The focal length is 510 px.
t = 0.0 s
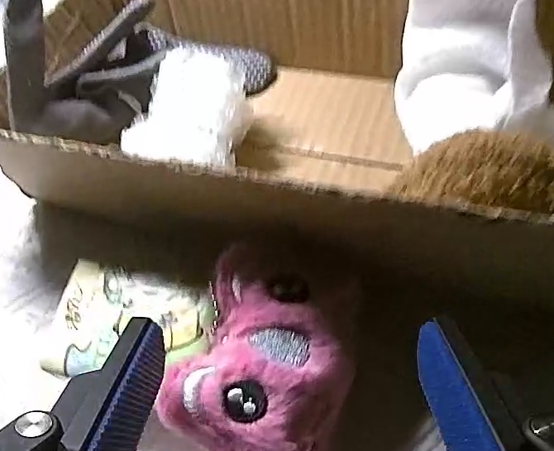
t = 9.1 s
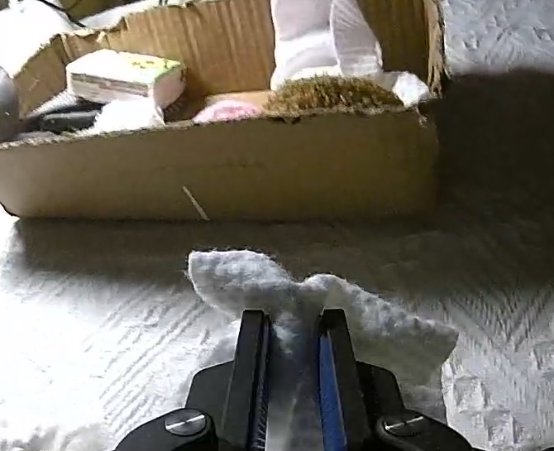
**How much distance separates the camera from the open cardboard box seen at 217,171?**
8.4 in

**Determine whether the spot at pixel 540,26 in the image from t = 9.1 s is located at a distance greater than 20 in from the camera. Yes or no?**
no

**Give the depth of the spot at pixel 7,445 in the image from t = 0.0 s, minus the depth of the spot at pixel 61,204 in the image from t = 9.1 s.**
-7.8 in

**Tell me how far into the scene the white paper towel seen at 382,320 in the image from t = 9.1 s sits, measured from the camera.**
4.8 in

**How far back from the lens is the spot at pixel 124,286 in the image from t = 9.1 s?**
9.5 in

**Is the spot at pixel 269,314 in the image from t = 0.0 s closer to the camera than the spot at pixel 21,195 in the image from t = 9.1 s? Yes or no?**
yes

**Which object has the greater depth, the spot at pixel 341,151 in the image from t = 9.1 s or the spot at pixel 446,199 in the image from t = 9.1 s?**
the spot at pixel 446,199 in the image from t = 9.1 s

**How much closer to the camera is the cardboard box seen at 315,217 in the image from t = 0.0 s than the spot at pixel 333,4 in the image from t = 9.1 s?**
3.8 in

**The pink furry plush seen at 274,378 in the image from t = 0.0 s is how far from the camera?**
5.2 in

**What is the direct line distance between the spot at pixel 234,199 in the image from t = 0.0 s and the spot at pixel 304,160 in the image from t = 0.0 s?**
3.2 in

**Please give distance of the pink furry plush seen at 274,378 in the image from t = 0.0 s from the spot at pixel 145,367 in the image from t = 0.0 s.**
1.5 in

